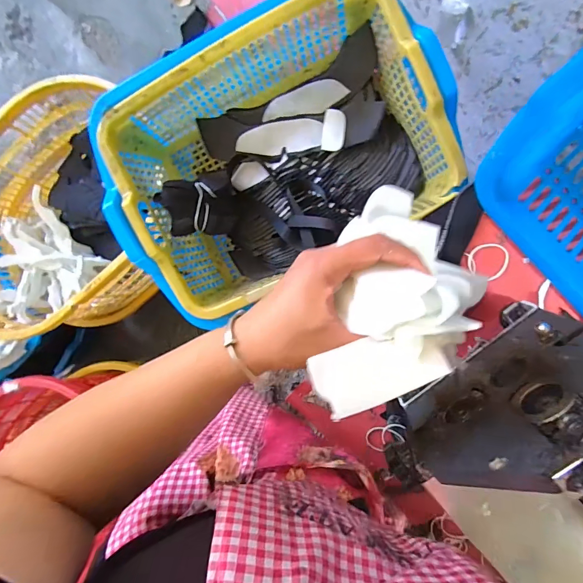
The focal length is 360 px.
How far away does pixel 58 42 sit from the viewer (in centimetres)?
128.5

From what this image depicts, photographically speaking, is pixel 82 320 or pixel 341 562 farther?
pixel 82 320

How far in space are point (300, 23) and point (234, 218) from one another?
0.318 metres

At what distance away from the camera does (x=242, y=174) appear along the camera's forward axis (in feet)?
2.131

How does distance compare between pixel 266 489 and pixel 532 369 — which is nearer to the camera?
pixel 266 489

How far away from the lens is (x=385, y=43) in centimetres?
54.1

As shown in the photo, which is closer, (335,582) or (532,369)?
(335,582)

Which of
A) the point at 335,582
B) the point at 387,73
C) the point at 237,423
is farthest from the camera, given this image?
the point at 387,73

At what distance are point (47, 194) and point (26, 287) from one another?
0.246 metres

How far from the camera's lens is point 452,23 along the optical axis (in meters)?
0.684

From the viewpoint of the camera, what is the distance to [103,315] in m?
0.980

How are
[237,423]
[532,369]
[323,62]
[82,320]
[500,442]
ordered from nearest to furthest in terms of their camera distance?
1. [500,442]
2. [532,369]
3. [237,423]
4. [323,62]
5. [82,320]

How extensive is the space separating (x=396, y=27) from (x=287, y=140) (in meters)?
0.224

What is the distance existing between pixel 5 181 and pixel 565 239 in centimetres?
123.8

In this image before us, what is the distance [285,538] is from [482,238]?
421 millimetres

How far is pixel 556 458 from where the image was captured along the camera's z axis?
224mm

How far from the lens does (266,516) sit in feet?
0.706

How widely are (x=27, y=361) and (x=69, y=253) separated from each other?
35.0 centimetres

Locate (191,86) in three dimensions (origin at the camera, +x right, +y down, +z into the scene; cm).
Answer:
(-15.7, -32.5, 58.3)

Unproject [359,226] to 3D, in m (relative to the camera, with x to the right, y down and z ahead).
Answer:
(0.050, -0.047, 0.261)

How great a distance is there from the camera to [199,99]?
0.619 metres

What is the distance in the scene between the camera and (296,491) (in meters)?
0.258

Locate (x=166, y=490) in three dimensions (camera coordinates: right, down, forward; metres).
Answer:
(-0.122, 0.197, 0.368)
